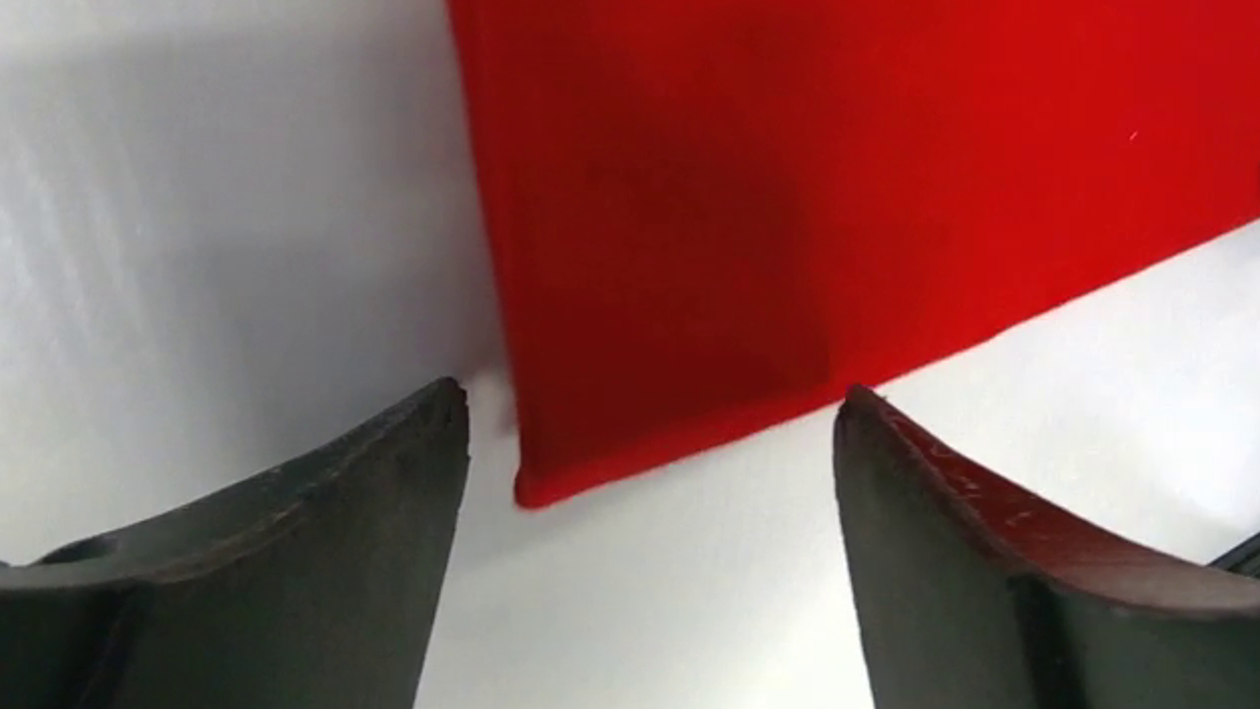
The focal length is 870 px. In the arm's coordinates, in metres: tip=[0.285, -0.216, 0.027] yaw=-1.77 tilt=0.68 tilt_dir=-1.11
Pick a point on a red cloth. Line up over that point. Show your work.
Red cloth: pixel (906, 59)
Spot straight below the gripper: (613, 362)
Offset right in the picture: about 0.063 m
Offset up in the picture: about 0.048 m
Picture right, in the arm's axes = (cos(yaw), sin(yaw)) = (cos(-1.77), sin(-1.77)) = (-0.198, -0.980)
Picture up, in the arm's axes = (-sin(yaw), cos(yaw)) = (0.980, -0.198)
Move = offset right * picture right + offset up * picture up = 0.063 * (-0.198, -0.980) + 0.048 * (0.980, -0.198) = (0.035, -0.071) m
Target = tip + move = (0.285, -0.216) + (0.035, -0.071) = (0.320, -0.287) m
Length of the move = sqrt(0.035^2 + (-0.071)^2) = 0.079 m
Lined up before the move (within 0.02 m)? 0.079 >= 0.02, so no
